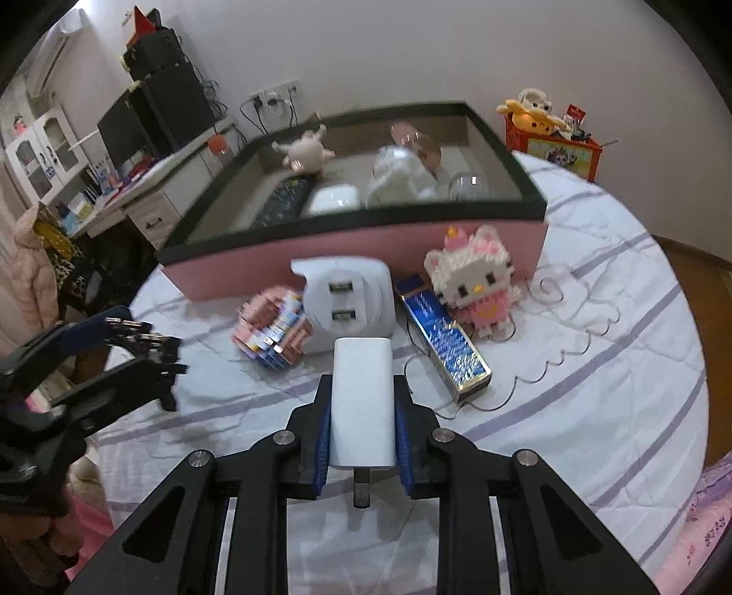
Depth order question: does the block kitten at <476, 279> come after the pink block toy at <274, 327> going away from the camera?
No
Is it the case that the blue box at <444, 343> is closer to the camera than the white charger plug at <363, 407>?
No
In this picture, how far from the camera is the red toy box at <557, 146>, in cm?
Somewhere near 61.5 cm.
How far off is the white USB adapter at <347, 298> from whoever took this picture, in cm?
Close to 12.3 cm.
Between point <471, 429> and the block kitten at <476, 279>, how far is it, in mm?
Best guess: 73 mm.
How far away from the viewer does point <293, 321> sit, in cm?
15.6 cm from the camera.
